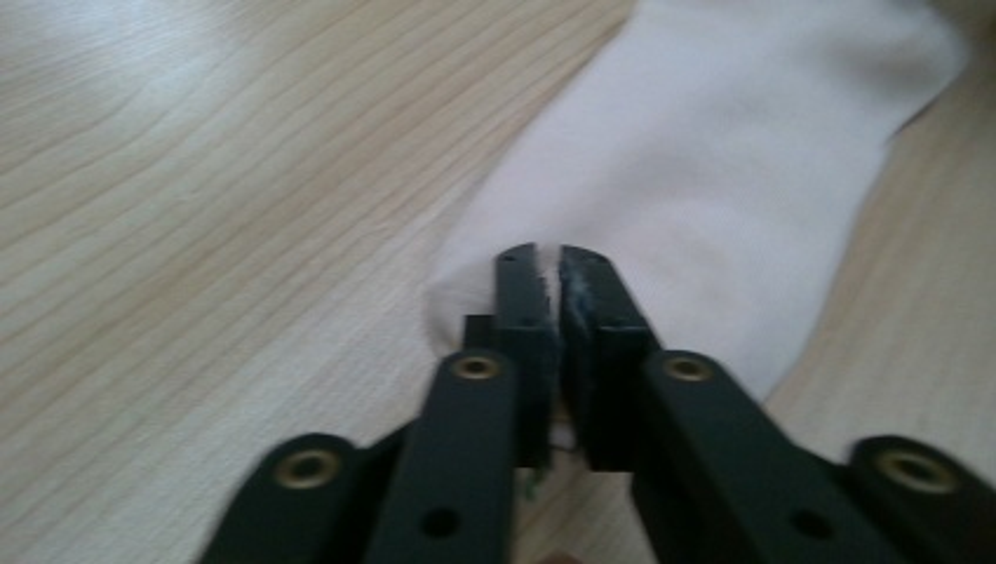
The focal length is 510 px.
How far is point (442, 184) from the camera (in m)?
0.13
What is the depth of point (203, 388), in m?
0.10
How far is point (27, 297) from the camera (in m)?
0.10
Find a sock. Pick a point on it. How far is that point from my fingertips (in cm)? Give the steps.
Where the fingertips would meet: at (541, 316), depth: about 11.4 cm
Sock: at (694, 168), depth: about 12.2 cm
Forward = object depth - fingertip depth = 12.2 - 11.4 = 0.8 cm
Right of the fingertips: about 3.8 cm
Down from the fingertips: about -3.5 cm
Total distance = sqrt(forward^2 + right^2 + down^2) = sqrt(0.8^2 + 3.8^2 + (-3.5)^2) = 5.2 cm
